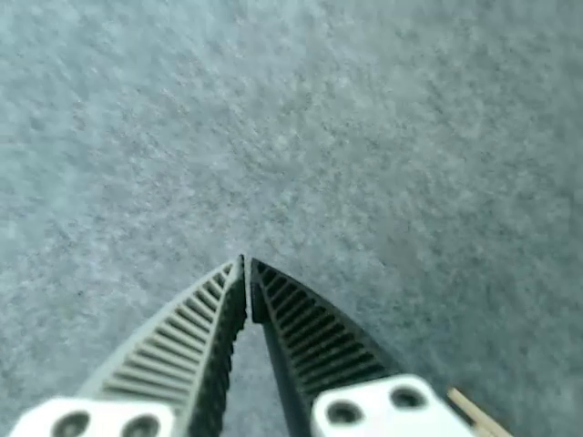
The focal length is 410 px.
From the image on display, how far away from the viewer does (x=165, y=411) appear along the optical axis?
0.236 ft

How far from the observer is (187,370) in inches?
3.43

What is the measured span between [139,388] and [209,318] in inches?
1.00

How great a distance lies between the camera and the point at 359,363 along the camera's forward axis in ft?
0.291

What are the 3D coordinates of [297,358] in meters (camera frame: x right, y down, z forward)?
(0.003, 0.031, 0.091)

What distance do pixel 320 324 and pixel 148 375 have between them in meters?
0.040

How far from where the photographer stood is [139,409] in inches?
2.84

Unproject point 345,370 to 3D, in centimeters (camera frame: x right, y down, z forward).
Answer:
(1.3, 3.3, 8.7)

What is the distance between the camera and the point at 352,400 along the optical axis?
7.4cm

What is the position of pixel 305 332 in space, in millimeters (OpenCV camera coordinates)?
(5, 28, 98)

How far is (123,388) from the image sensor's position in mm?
82

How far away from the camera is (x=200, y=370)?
8.6 centimetres

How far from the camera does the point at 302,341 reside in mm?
96

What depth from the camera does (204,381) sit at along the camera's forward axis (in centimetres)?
8.6
